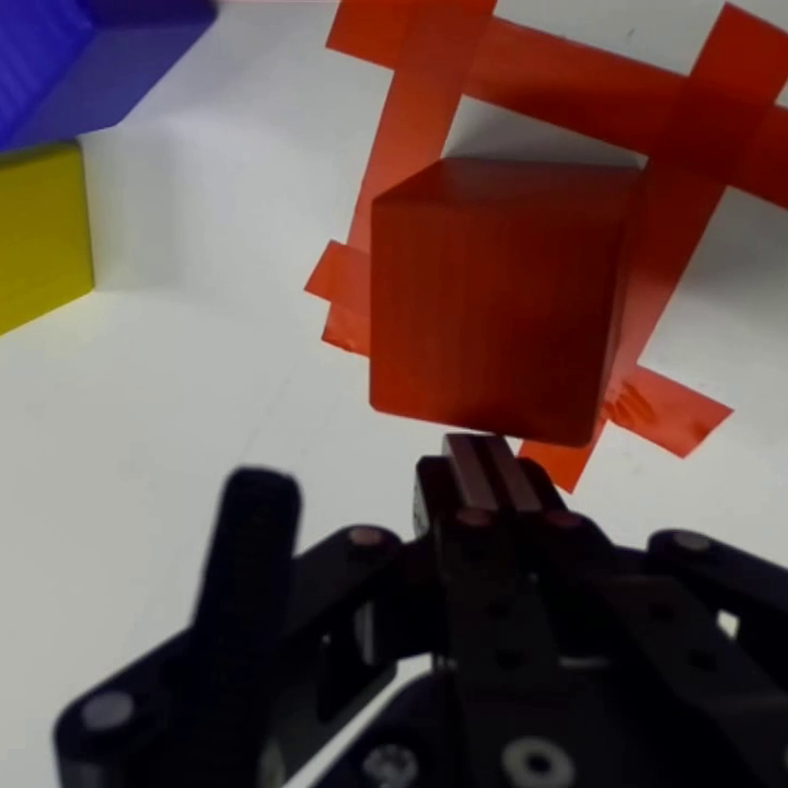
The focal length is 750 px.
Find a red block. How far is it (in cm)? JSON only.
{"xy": [494, 231], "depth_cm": 14.3}
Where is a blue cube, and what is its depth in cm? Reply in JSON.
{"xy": [46, 67], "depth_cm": 16.7}
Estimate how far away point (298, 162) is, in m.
0.21
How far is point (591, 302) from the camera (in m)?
0.14
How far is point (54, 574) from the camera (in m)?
0.34
